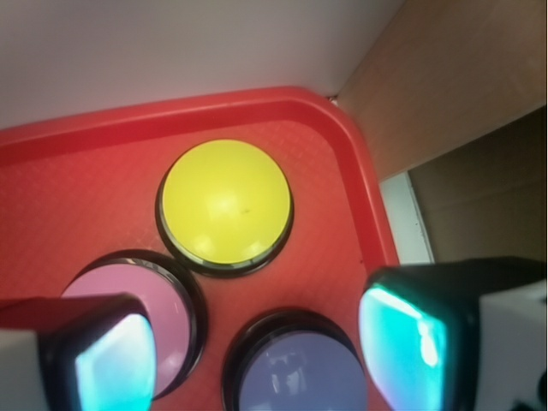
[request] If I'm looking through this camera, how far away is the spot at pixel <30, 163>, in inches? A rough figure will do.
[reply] The z-distance from the camera to the spot at pixel <30, 163> is 7 inches.
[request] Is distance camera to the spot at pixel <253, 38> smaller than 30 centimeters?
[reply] yes
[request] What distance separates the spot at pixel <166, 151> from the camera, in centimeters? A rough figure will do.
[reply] The spot at pixel <166, 151> is at a depth of 19 centimeters.
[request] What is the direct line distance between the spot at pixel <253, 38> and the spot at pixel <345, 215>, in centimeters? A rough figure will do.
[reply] Measured in 3D, the distance from the spot at pixel <253, 38> to the spot at pixel <345, 215> is 12 centimeters.
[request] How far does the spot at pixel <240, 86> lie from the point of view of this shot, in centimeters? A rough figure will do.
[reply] In this image, the depth of the spot at pixel <240, 86> is roughly 18 centimeters.
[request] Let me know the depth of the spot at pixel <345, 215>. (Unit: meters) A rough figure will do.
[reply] Measured from the camera, the spot at pixel <345, 215> is 0.20 meters away.
